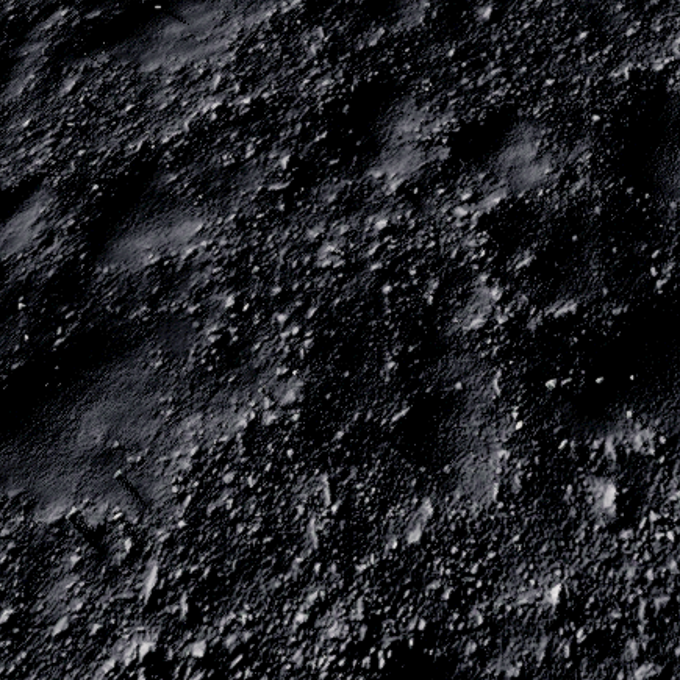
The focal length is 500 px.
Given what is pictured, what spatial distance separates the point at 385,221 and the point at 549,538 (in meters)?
2.27

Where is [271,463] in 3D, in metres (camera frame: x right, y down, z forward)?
(-0.41, 0.73, 3.13)

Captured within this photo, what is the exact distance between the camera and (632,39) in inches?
152

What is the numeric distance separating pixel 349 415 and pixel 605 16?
404cm

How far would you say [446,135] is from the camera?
384 centimetres

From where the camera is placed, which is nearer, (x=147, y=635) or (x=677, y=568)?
(x=677, y=568)

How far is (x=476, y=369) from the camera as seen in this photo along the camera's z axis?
311 cm

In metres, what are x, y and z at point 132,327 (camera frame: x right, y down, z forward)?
(-1.51, -0.11, 3.70)

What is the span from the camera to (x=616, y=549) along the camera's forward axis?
2.63 m

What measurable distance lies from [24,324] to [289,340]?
2.12m

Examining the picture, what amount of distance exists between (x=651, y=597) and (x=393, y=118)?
3613 millimetres

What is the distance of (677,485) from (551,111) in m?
2.78

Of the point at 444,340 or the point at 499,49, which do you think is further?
the point at 499,49

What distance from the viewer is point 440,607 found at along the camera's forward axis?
2694 millimetres

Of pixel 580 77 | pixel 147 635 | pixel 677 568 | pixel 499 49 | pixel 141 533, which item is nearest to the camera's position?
pixel 677 568

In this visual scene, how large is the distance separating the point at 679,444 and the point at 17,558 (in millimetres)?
3900

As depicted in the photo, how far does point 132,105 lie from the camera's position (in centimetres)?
468

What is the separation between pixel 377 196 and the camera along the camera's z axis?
374cm

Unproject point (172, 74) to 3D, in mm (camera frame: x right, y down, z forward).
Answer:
(-1638, -2625, 4745)

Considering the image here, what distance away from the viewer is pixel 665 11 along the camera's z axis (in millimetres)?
3919

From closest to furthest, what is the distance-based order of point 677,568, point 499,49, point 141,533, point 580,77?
point 677,568 → point 141,533 → point 580,77 → point 499,49

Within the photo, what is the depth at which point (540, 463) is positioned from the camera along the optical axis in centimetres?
285
